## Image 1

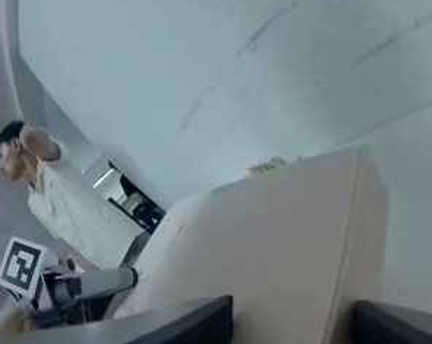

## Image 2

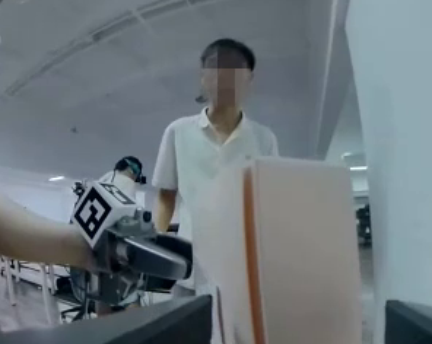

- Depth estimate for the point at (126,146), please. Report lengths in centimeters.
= 610.4
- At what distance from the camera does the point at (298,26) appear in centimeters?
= 268.6
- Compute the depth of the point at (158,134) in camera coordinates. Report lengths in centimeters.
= 567.5
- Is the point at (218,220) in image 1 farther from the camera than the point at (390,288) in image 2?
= no
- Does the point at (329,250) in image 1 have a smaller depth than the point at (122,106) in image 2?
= yes
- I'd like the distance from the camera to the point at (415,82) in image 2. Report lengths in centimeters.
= 38.1
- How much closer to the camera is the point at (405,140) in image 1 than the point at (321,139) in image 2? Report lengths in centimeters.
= 269.0
